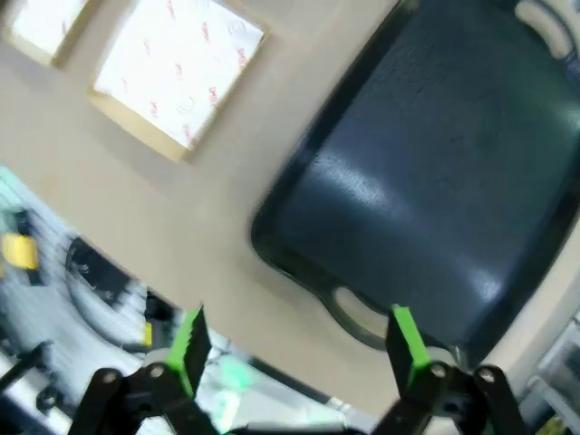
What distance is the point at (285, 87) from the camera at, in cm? About 28 centimetres.
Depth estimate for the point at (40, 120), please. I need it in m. Somewhere near 0.29 metres.
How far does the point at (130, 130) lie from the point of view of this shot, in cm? That's 27 centimetres.
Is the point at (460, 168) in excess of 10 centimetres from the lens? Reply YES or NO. YES.
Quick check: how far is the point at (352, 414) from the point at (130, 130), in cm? My estimate is 39 centimetres.
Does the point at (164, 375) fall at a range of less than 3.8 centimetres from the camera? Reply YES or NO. NO.
